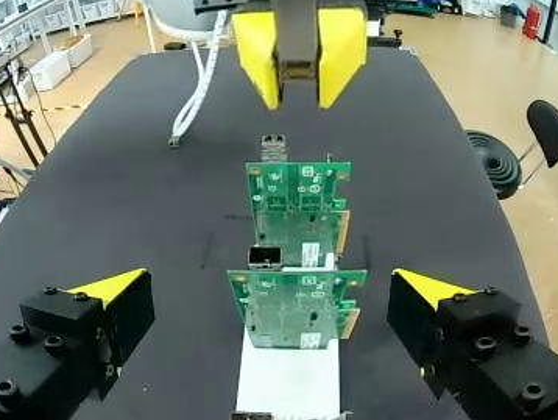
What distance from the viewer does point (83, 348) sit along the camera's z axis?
61 millimetres

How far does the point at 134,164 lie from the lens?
430 mm

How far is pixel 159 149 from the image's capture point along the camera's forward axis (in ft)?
1.478

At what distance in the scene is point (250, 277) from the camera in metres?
0.154

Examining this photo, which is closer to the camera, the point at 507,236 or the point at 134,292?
the point at 134,292

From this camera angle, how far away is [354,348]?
26.2 cm

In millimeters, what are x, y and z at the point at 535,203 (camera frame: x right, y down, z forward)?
(1232, 24, 1239)

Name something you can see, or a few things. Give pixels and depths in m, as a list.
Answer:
- module [290,0]: 0.084 m
- small metal port [268,258]: 0.152 m
- stand [286,395]: 0.236 m

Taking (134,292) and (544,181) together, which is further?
(544,181)

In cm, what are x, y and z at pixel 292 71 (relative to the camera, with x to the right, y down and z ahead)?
(0.4, -4.7, 10.5)

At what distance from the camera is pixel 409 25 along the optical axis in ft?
8.924

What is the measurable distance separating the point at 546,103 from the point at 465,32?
2579 millimetres

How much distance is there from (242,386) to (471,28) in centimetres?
385.5

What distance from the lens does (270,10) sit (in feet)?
0.377

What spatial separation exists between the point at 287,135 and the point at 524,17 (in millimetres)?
4539

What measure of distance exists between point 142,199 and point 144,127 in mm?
165

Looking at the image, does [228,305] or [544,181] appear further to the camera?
[544,181]

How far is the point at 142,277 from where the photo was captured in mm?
99
